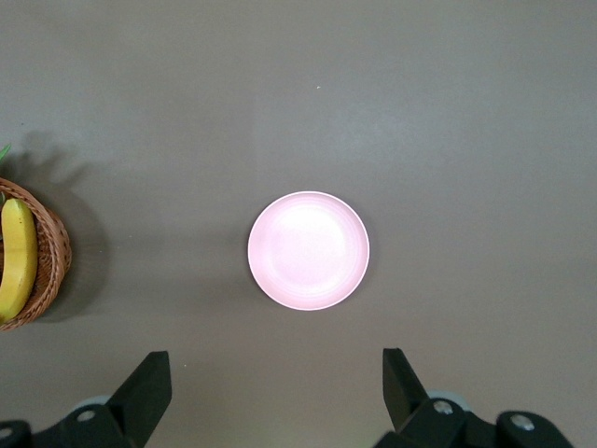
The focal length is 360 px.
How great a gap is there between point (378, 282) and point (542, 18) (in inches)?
19.26

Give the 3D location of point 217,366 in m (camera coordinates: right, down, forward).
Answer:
(-0.147, 0.249, 0.636)

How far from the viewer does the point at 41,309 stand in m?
0.554

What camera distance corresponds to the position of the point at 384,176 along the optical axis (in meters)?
0.591

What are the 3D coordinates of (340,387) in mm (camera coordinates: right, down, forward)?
(70, 289, 640)

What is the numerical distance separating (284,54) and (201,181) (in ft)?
0.791

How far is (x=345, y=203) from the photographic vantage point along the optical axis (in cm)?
57.9

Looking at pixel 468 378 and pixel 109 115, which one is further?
pixel 468 378

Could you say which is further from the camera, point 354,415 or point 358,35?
point 354,415

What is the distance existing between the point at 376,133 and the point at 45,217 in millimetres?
521

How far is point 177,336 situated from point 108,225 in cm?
22.4

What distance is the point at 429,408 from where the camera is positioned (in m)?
0.104

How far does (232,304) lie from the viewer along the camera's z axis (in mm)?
621

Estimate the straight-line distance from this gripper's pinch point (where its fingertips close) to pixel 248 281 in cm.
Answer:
46.0

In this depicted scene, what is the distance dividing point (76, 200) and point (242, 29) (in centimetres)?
38.9

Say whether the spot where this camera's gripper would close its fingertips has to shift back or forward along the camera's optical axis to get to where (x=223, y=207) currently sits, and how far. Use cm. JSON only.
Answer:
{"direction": "forward", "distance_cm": 43.5}

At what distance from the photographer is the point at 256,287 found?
61.7 centimetres

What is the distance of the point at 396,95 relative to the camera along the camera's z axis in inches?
22.59

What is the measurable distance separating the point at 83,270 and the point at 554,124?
32.29 inches

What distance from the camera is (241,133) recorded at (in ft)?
1.912

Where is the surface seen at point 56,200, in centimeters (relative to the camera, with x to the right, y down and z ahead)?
(-40.9, -4.2, 59.9)

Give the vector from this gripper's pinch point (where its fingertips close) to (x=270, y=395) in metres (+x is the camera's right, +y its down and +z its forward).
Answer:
(-0.043, 0.244, 0.480)

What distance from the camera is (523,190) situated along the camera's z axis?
59.2 cm

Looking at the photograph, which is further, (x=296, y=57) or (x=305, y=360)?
(x=305, y=360)

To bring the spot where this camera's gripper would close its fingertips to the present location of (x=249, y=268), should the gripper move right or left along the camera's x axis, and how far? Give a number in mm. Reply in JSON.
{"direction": "left", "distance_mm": 76}
